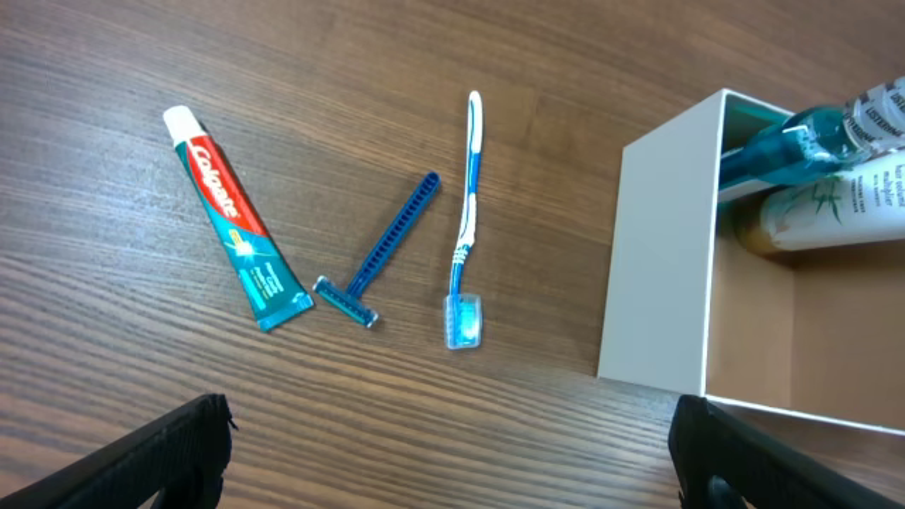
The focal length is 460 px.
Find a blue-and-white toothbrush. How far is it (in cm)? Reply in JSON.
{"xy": [463, 303], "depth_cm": 31.4}
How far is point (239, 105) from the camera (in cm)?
30.2
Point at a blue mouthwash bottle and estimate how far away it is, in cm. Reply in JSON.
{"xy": [830, 136], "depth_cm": 24.0}
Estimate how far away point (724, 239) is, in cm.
38.3
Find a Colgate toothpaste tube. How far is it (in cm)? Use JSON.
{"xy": [277, 296], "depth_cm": 28.3}
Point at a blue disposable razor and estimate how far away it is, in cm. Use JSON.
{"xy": [344, 299], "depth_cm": 29.2}
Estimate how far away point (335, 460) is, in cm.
28.4
